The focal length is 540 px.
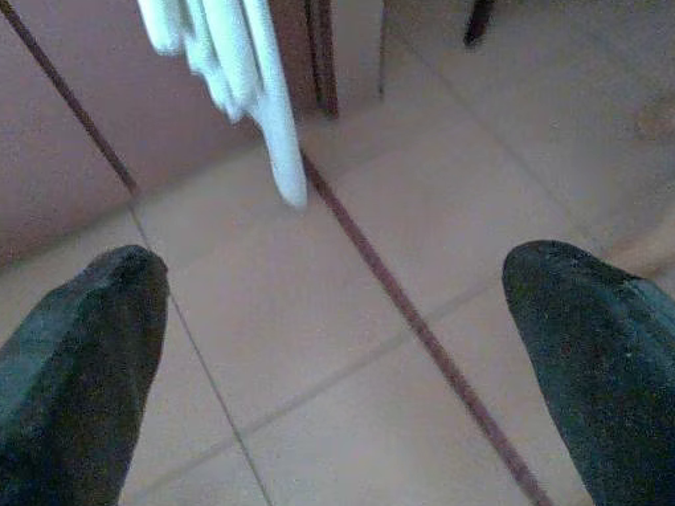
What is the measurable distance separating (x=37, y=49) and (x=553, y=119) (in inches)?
30.99

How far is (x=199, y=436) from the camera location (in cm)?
75.6

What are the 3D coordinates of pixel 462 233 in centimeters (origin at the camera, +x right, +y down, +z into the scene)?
(19.7, -3.1, 85.6)

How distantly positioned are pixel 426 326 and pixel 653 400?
751mm

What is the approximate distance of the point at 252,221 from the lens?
2.871 feet

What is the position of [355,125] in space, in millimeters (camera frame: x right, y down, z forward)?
(32, -231, 967)

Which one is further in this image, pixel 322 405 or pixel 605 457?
pixel 322 405

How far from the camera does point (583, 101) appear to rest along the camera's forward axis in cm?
93.9

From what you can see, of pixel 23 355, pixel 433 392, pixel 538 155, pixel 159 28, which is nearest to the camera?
pixel 23 355

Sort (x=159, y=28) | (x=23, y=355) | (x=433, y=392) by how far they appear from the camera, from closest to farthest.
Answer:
1. (x=23, y=355)
2. (x=159, y=28)
3. (x=433, y=392)

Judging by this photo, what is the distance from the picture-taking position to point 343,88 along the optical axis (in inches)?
36.30

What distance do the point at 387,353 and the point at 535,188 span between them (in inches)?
14.33

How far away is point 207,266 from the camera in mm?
853

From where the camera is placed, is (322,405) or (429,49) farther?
(429,49)

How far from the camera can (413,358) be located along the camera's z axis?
2.543 feet

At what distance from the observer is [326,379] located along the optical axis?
77.6cm

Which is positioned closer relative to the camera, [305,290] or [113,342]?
[113,342]

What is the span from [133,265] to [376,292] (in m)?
0.743

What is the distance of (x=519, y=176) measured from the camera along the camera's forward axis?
0.887 metres

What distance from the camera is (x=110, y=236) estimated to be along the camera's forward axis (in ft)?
2.922

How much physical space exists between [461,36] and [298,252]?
540 millimetres

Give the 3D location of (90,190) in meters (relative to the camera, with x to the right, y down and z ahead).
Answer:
(-0.404, -0.103, 0.859)

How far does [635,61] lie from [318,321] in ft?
2.382
